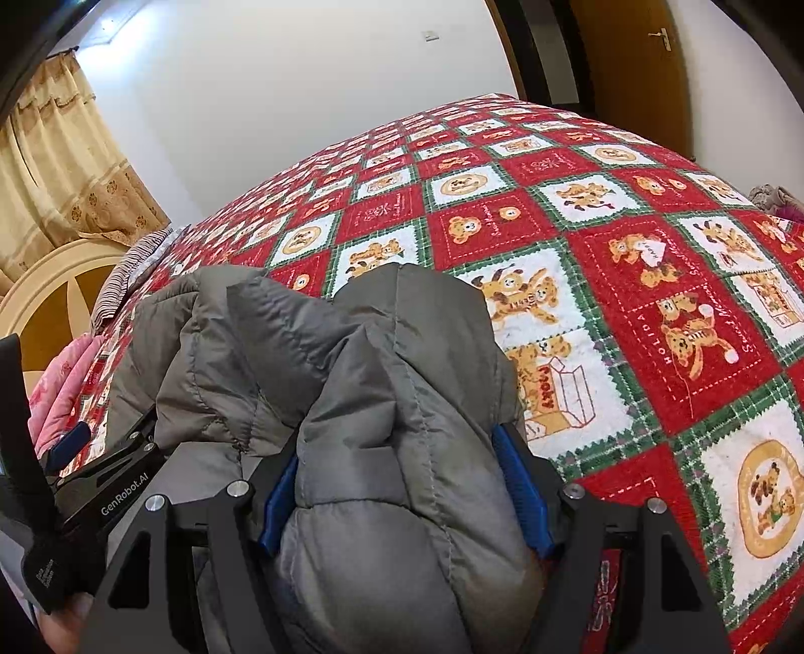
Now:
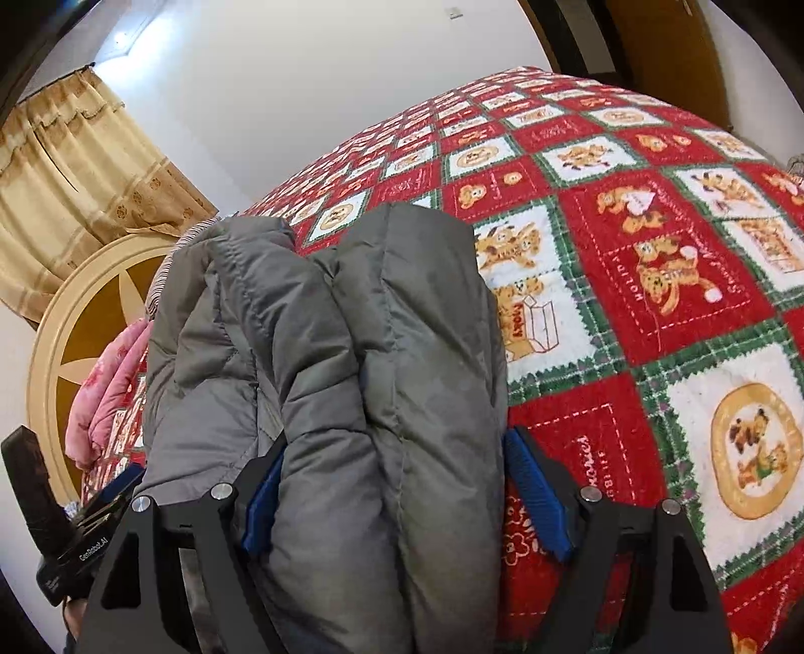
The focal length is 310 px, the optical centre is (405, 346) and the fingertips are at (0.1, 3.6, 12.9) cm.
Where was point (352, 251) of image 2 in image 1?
[360, 317]
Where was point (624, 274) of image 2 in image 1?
[651, 335]
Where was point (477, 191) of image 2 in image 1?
[470, 224]
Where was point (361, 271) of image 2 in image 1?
[374, 341]
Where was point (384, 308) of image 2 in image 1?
[408, 382]
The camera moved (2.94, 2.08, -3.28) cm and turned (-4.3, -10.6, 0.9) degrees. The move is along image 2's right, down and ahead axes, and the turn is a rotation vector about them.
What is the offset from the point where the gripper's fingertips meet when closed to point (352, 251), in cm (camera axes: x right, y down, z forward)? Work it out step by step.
Same point in image 1: (360, 317)
Lens distortion: small
Without the rotation = (360, 317) rotated by (4.3, 10.6, -0.9) degrees = (417, 294)
Shift in x = 417 - 352 = 65 px
Pixels from centre = 417 - 405 = 12 px
Depth = (focal length · move right - pixels from centre · move ahead) / shift = (310 · 2.94 - 12 · (-3.28)) / 65 = (911.4 - (-39.36)) / 65 = 950.76 / 65 = 14.6 cm
Right of the camera ≈ -2.6 cm
Down from the camera ≈ -4.7 cm
Offset = (right, down, depth) - fingertips = (-2.6, -4.7, 14.6) - (0.1, 3.6, 12.9) = (-2.7, -8.3, 1.7) cm
Between the fingers? no
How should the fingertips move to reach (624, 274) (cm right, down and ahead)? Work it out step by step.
Same point in image 1: (651, 335)
Lens distortion: too large to triangulate
Estimated depth ≈ 12.5 cm
Right of the camera ≈ 11.2 cm
Down from the camera ≈ -3.6 cm
Offset = (right, down, depth) - fingertips = (11.2, -3.6, 12.5) - (0.1, 3.6, 12.9) = (11.1, -7.2, -0.4) cm
Between the fingers? no
